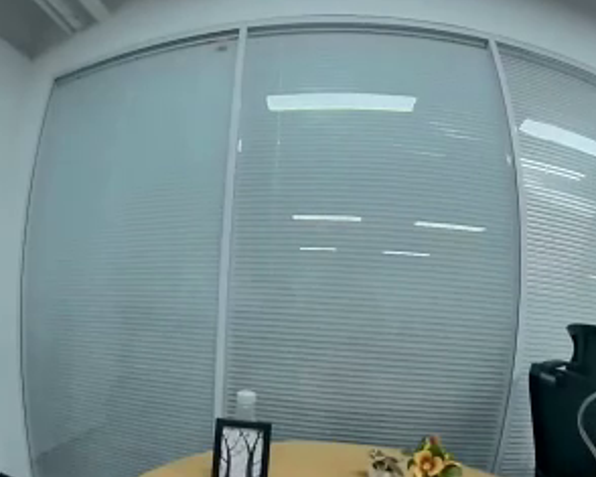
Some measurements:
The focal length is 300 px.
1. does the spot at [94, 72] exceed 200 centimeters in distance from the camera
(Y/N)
N.
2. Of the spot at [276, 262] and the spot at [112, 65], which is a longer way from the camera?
spot at [112, 65]
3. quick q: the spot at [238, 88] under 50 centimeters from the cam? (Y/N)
N.
